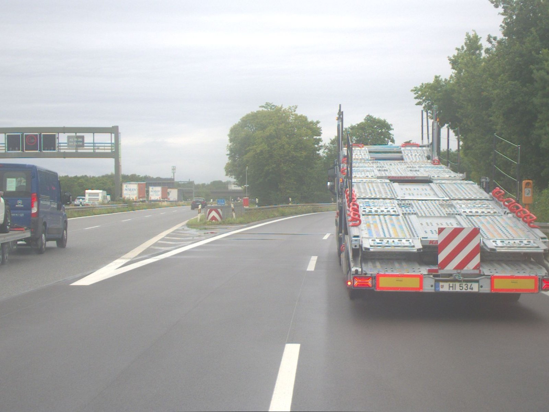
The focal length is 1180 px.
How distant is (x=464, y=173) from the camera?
23.9m

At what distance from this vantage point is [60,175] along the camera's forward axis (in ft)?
101

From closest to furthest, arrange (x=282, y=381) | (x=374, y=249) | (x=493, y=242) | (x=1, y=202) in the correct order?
(x=282, y=381) < (x=493, y=242) < (x=374, y=249) < (x=1, y=202)

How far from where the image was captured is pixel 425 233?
15234 mm

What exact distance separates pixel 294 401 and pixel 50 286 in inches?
445

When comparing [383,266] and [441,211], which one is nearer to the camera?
[383,266]

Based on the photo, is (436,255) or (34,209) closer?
(436,255)

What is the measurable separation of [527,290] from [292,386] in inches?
183

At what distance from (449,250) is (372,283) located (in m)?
0.97

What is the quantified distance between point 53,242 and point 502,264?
2085cm

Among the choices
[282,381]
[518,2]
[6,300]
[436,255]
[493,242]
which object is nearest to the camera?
[282,381]

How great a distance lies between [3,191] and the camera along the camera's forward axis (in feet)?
90.6

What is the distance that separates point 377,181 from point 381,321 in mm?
9093

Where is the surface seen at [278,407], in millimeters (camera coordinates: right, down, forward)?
(26, 1465, 8622)

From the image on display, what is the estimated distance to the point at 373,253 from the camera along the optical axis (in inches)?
536

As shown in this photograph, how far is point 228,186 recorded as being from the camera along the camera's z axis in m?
72.4

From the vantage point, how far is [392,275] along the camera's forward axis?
13558mm

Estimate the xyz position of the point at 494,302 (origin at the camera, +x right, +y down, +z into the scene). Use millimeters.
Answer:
(2511, 1089, 13417)

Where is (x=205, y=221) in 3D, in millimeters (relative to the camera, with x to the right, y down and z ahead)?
(-3572, 807, 61045)

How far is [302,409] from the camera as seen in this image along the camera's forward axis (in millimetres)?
8566

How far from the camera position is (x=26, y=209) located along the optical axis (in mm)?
27721

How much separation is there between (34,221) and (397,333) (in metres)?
15.9
